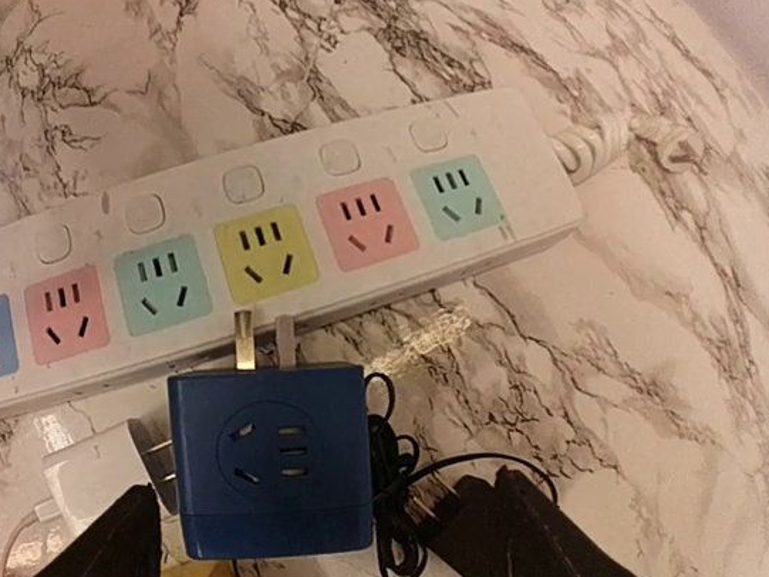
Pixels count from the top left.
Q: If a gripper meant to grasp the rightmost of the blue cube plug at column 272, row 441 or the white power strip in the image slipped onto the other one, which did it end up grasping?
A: the white power strip
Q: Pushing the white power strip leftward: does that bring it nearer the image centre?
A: no
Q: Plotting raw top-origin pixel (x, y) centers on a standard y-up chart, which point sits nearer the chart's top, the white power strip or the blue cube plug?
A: the blue cube plug
